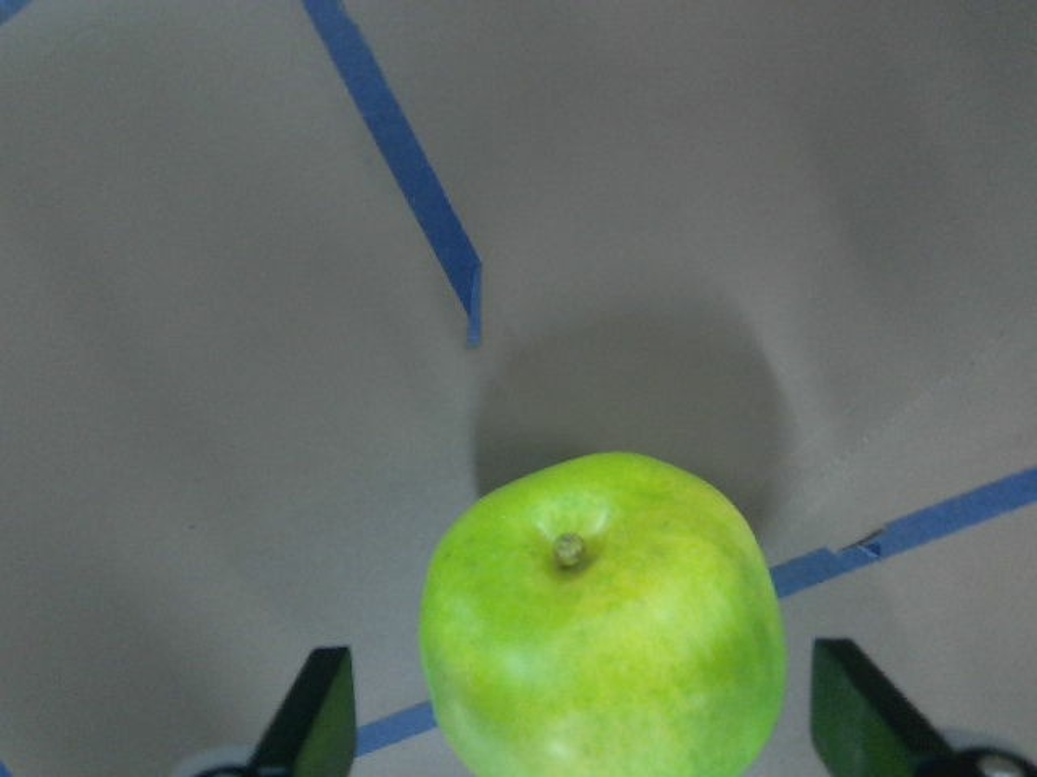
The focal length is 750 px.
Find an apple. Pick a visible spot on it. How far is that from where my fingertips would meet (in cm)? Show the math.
Where the fingertips would meet: at (577, 659), depth: about 16.0 cm
Apple: at (603, 638), depth: about 14.8 cm
Forward = object depth - fingertip depth = 14.8 - 16.0 = -1.2 cm
Right of the fingertips: about 0.4 cm
Down from the fingertips: about -0.8 cm
Total distance = sqrt(forward^2 + right^2 + down^2) = sqrt((-1.2)^2 + 0.4^2 + (-0.8)^2) = 1.5 cm
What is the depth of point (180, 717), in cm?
25.1
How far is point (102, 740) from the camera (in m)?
0.259
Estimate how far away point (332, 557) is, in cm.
22.7
